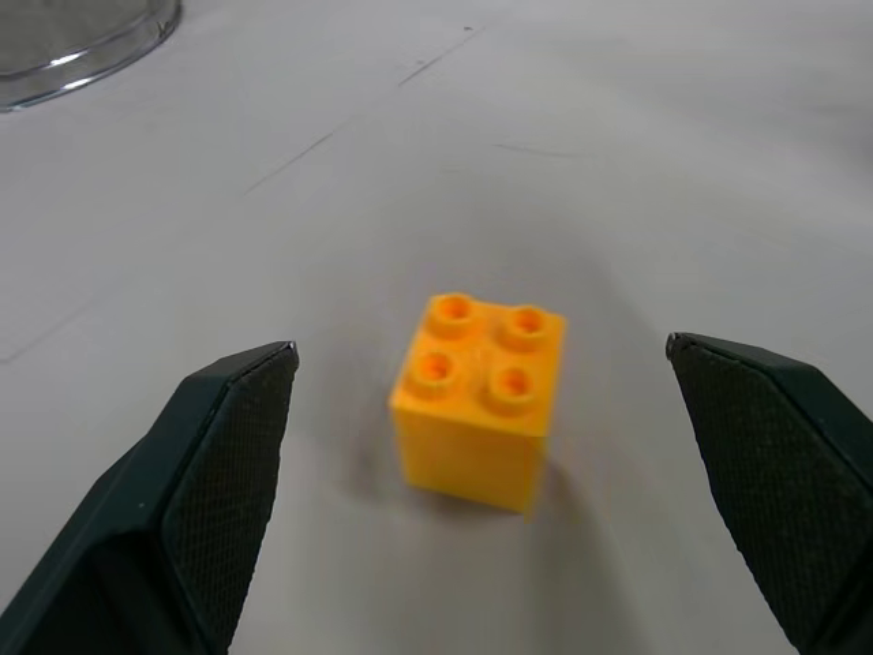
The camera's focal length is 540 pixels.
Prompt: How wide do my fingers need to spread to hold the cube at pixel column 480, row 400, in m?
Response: 0.032 m, roughly.

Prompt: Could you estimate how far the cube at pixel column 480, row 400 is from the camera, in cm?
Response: Close to 10.7 cm.

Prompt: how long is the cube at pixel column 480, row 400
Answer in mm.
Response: I'd put the cube at pixel column 480, row 400 at 46 mm.

